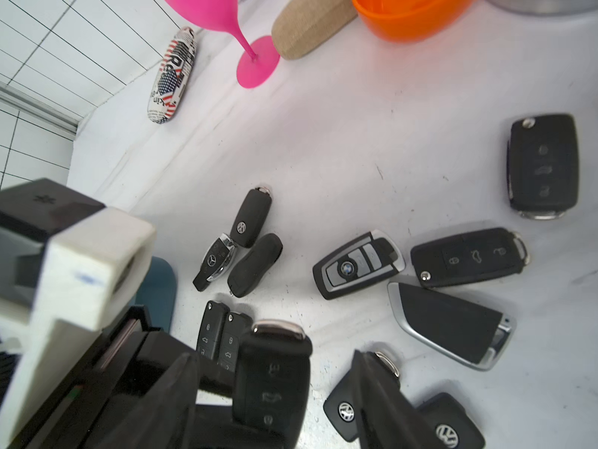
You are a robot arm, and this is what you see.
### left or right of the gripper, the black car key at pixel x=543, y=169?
Right.

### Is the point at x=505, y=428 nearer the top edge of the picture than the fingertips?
No.

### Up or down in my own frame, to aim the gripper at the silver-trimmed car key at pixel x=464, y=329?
Down.

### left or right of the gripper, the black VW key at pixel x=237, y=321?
Left.

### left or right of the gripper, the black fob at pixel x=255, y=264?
Left.

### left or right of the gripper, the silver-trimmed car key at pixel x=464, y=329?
Right.

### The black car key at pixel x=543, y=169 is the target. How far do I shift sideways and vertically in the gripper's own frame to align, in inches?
Right by 7.2in, up by 1.7in.

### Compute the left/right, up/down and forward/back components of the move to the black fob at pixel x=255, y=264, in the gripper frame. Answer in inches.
Left by 0.9in, down by 2.7in, forward by 6.3in.

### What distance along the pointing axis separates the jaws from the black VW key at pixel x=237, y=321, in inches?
5.3in.

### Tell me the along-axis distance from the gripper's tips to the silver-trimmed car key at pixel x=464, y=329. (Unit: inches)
2.6in.

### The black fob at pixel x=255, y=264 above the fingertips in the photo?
Yes.

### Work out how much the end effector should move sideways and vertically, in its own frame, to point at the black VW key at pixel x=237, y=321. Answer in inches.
Left by 1.6in, down by 4.7in.

